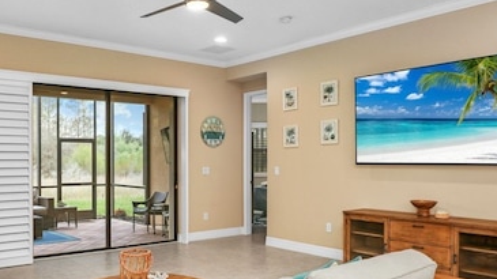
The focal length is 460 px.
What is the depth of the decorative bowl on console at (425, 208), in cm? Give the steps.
Edge pixels: (410, 202), (437, 202)
Actual span ≈ 26.9 cm
Span in pixels = 437 - 410 = 27 px
Distance = focal length × actual span / span in pixels = 460 × 26.9 / 27 = 458.3 cm
